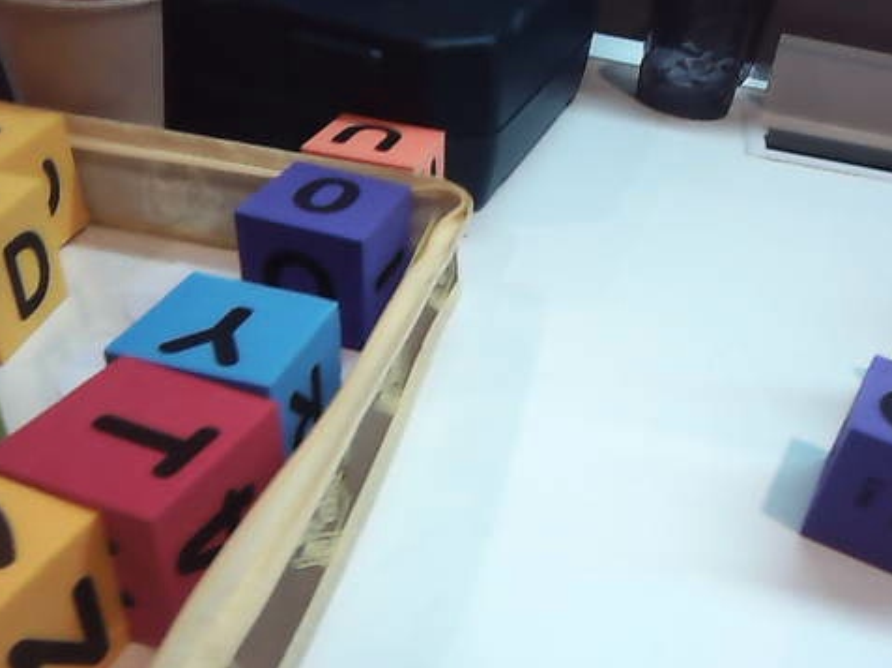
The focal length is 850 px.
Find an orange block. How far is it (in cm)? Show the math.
Pixel: (354, 137)
Endpoints: (321, 132), (444, 155)
Apparent size = sqrt((444 - 321)**2 + (155 - 132)**2) = 125 px
Real size ~ 5.6 cm
Distance from the camera = focal length * real size / apparent size = 850 * 5.6 / 125 = 38.1 cm
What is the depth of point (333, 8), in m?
0.41
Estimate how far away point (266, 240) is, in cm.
32.0
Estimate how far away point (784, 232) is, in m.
0.49
